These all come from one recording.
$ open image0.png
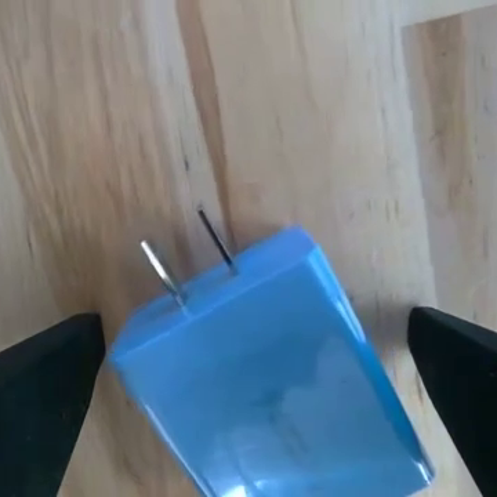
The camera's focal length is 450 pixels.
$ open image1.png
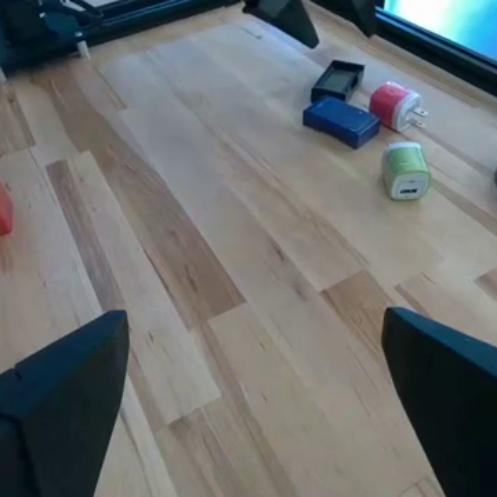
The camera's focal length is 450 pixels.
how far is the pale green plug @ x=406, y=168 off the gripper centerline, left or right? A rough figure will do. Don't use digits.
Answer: Five inches to the right.
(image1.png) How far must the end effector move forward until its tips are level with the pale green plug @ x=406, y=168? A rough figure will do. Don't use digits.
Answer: Nine inches.
